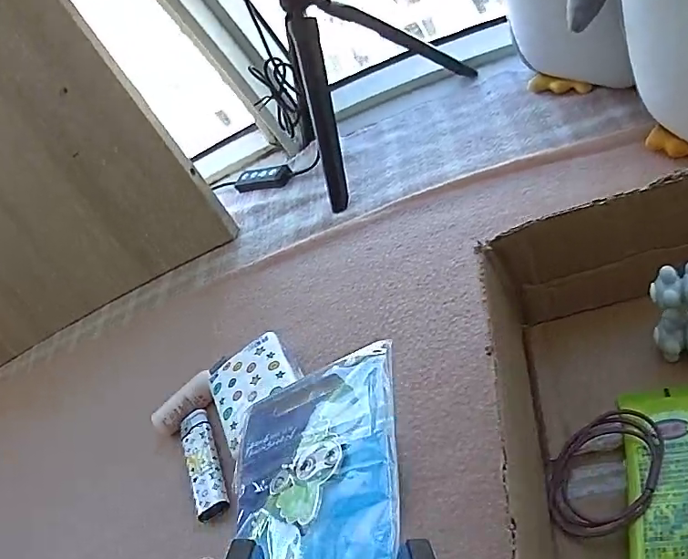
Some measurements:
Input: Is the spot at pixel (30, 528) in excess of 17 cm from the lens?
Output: yes
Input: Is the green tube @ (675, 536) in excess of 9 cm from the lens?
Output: yes
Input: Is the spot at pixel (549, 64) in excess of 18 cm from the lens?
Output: yes
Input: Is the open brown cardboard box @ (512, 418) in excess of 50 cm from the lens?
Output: no
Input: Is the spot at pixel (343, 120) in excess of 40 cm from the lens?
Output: yes
